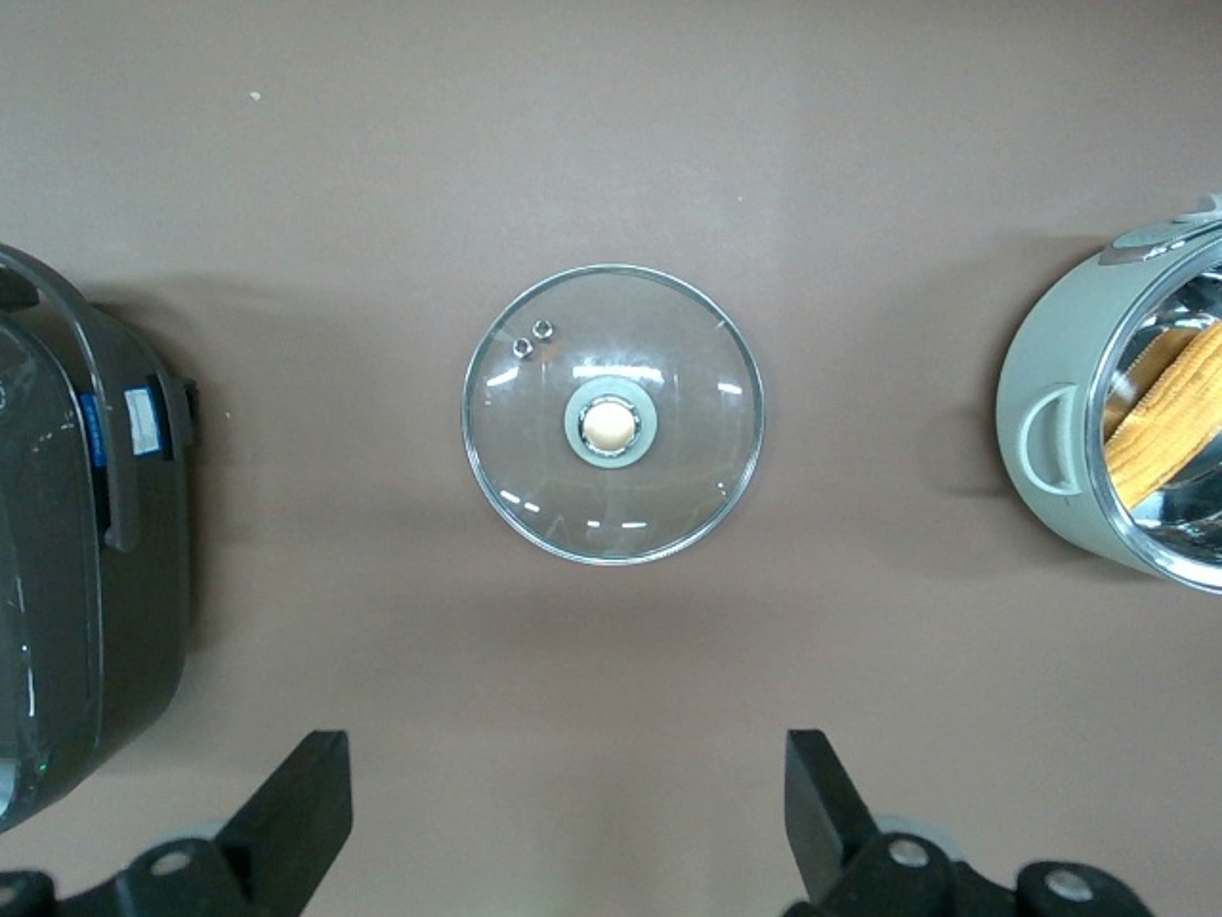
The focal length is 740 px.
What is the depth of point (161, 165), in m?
0.563
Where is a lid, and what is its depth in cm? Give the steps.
Location: (613, 400)
Opposite edges: (506, 308), (718, 520)
Apparent size = sqrt((718 - 506)^2 + (520 - 308)^2) = 300 px
Real size: about 23.9 cm
Depth = focal length * real size / apparent size = 740 * 23.9 / 300 = 59.0 cm
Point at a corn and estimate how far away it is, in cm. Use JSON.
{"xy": [1173, 421], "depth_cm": 51.9}
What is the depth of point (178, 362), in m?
0.587
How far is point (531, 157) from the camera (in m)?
0.561
